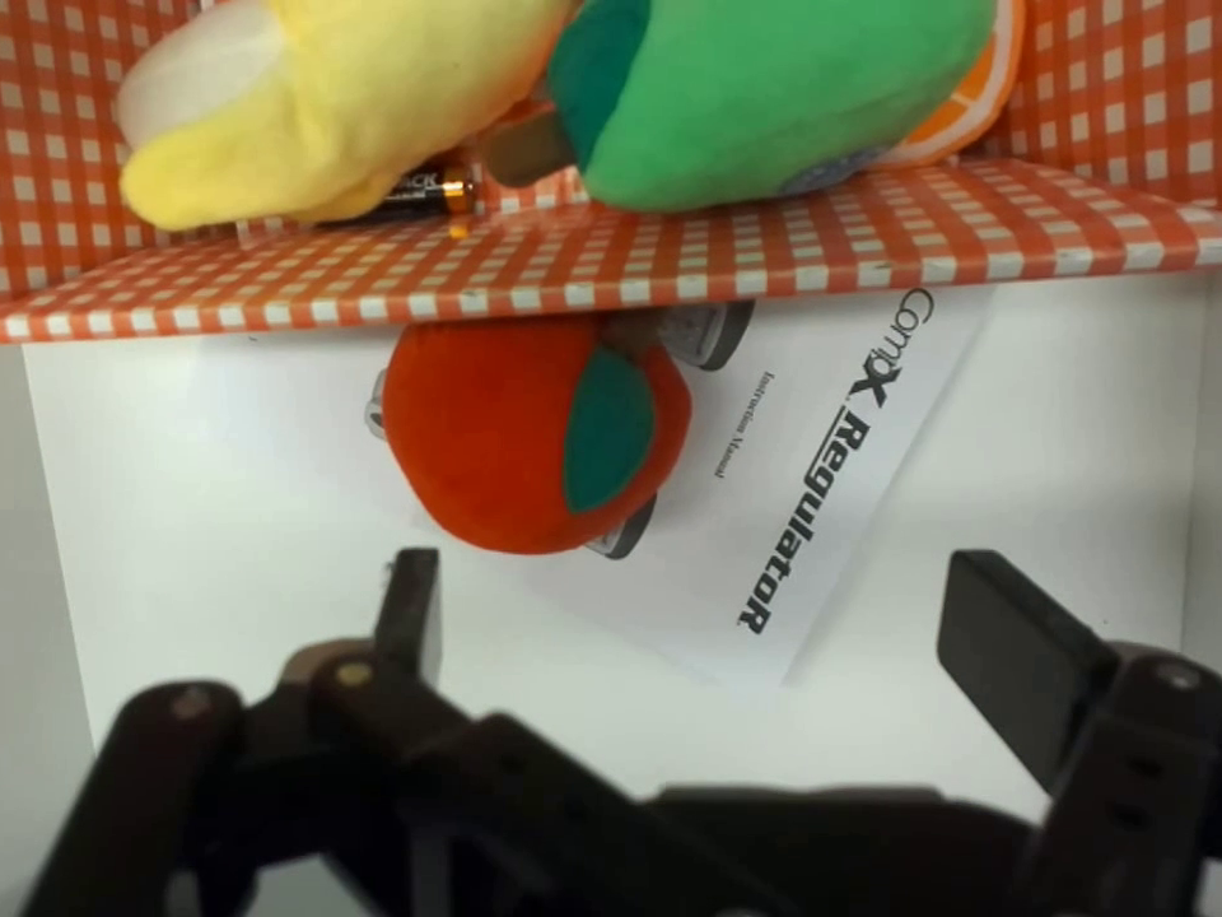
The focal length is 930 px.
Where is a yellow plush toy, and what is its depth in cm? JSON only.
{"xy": [350, 89], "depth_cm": 21.5}
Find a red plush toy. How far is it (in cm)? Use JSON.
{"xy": [504, 432], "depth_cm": 21.8}
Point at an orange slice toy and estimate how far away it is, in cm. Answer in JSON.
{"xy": [974, 103], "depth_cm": 21.4}
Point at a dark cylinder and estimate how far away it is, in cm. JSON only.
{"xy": [421, 191], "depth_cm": 26.1}
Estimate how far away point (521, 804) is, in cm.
8.6
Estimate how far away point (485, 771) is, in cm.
9.0
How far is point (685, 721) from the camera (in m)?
0.309
